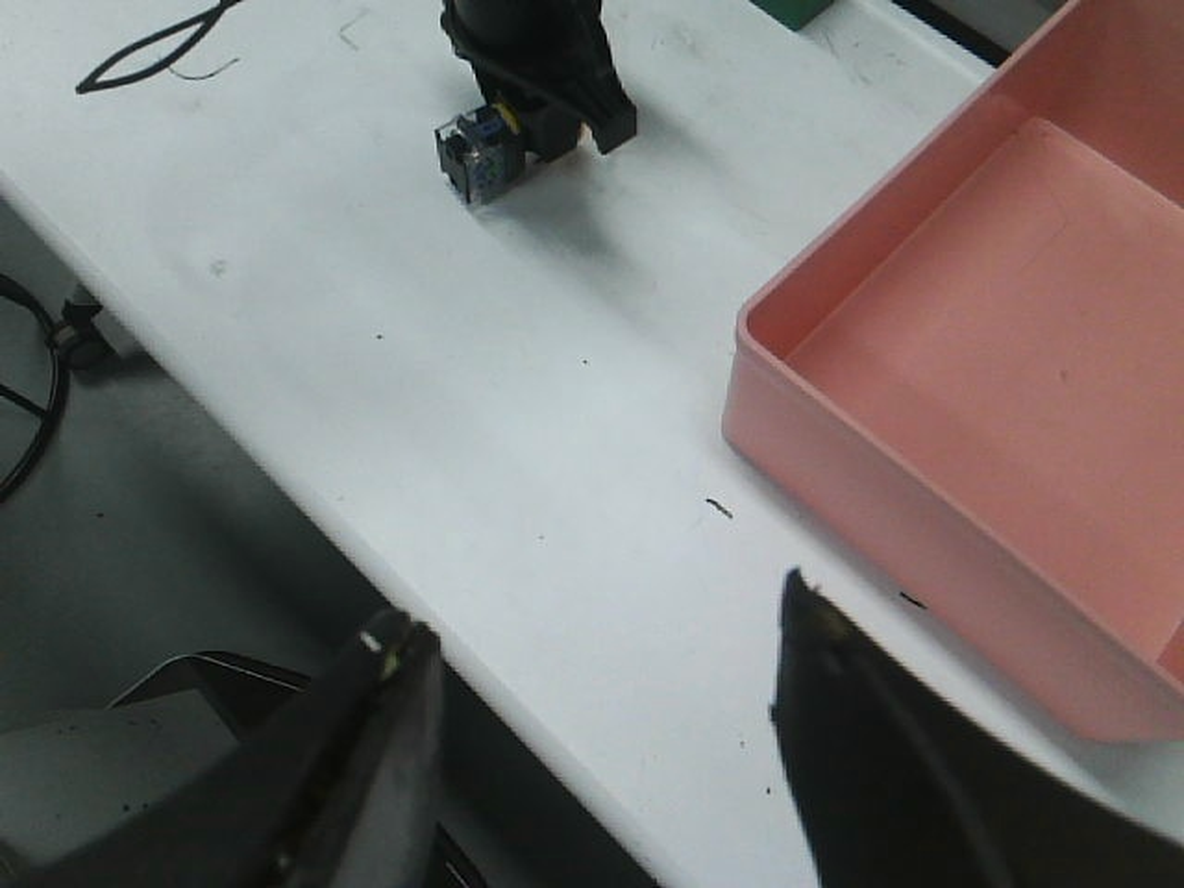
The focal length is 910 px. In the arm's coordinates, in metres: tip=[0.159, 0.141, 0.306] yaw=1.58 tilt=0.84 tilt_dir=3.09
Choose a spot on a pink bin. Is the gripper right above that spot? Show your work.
Pink bin: pixel (959, 370)
Spot straight below the gripper: (566, 826)
Gap right in the picture: about 0.203 m
Gap up in the picture: about 0.212 m
Picture right, in the arm's axes = (cos(yaw), sin(yaw)) = (cos(1.58), sin(1.58)) = (-0.009, 1.000)
Picture up, in the arm's axes = (-sin(yaw), cos(yaw)) = (-1.000, -0.009)
Move = gap right * picture right + gap up * picture up = 0.203 * (-0.009, 1.000) + 0.212 * (-1.000, -0.009) = (-0.214, 0.201) m
New position = tip + move = (0.159, 0.141) + (-0.214, 0.201) = (-0.055, 0.342) m
Length of the move = sqrt((-0.214)^2 + 0.201^2) = 0.294 m
Lined up (within 0.02 m)? 0.294 >= 0.02, so no
